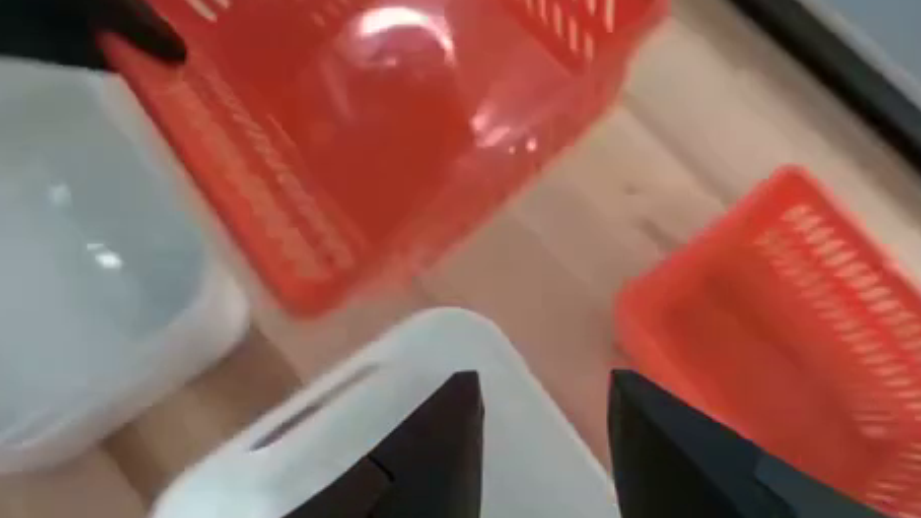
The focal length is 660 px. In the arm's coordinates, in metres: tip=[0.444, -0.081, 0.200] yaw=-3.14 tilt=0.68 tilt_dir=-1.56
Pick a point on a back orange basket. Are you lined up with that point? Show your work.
Back orange basket: at (822, 358)
Going straight down, the gripper lands at: (512, 470)
Offset right in the image ≈ 0.154 m
Offset up in the image ≈ 0.054 m
Image right, in the arm's axes = (cos(yaw), sin(yaw)) = (cos(-3.14), sin(-3.14)) = (-1.000, -0.002)
Image up, in the arm's axes = (-sin(yaw), cos(yaw)) = (0.002, -1.000)
Move = offset right × image right + offset up × image up = 0.154 × (-1.000, -0.002) + 0.054 × (0.002, -1.000) = (-0.154, -0.054) m
Goal = tip + move = (0.444, -0.081) + (-0.154, -0.054) = (0.290, -0.135) m
Distance to move = √((-0.154)² + (-0.054)²) = 0.163 m
Lined up (within 0.02 m)? 0.163 ≥ 0.02, so no
